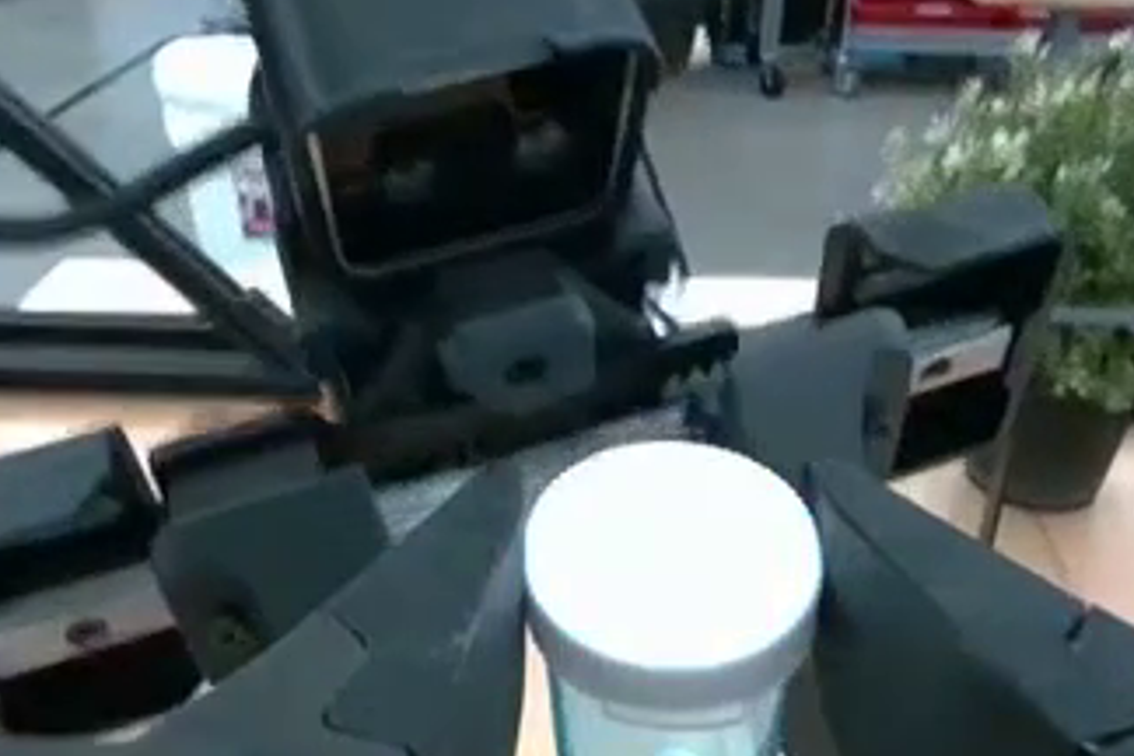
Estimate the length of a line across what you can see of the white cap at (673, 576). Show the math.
True size ≈ 2.4 cm
Edge pixels: (673, 442), (673, 708)
Size in pixels = 708 − 442 = 266 px
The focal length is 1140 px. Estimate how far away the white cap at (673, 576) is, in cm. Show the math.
Depth = focal length × true size ÷ size in pixels = 1140 × 2.4 ÷ 266 = 10.3 cm
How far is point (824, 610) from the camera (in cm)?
9.4
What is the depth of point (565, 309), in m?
0.171
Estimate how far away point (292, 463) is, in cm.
15.9
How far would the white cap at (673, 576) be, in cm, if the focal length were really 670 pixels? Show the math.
Depth = focal length × true size ÷ size in pixels = 670 × 2.4 ÷ 266 = 6.0 cm
